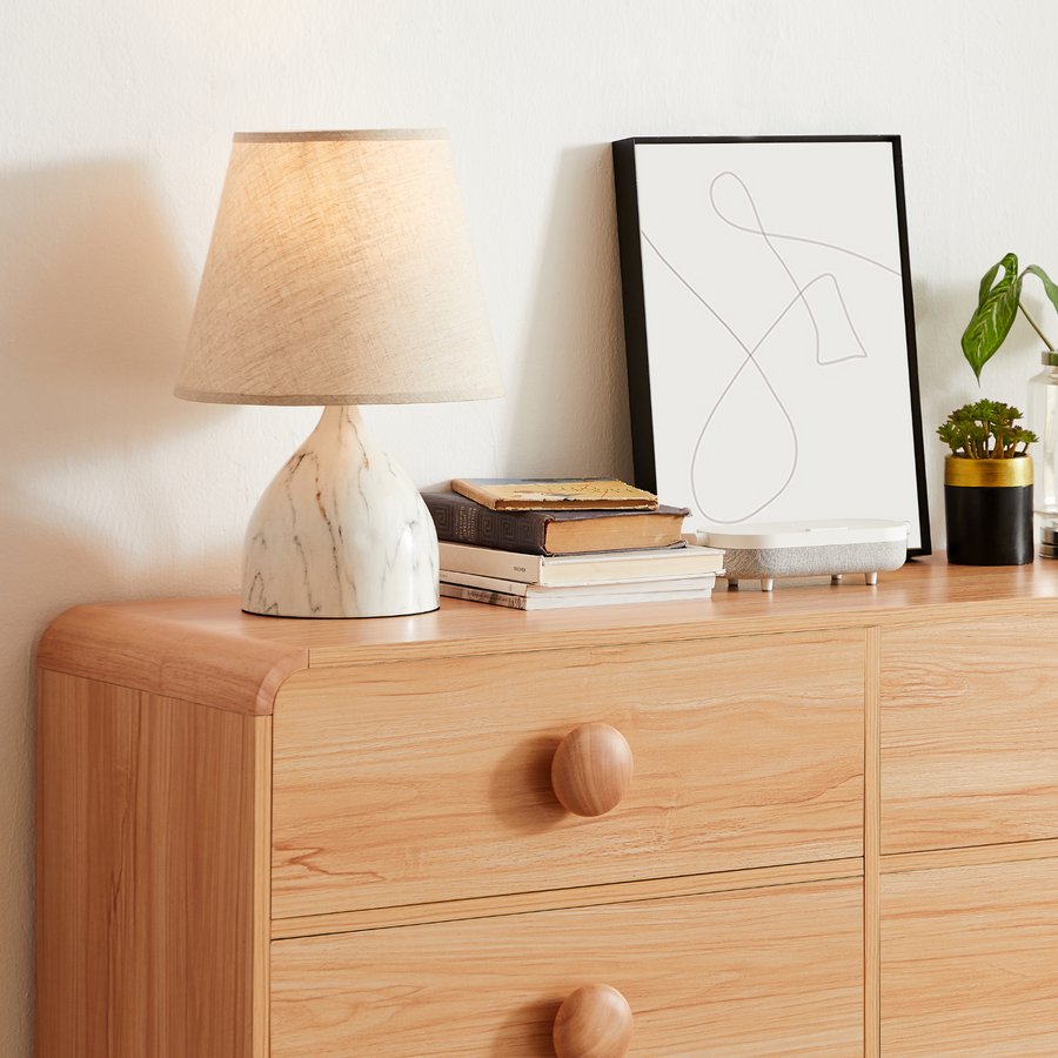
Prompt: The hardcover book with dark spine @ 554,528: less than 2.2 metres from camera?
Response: Yes

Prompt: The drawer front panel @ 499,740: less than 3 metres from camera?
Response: Yes

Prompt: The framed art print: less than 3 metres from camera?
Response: Yes

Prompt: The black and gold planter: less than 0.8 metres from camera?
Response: No

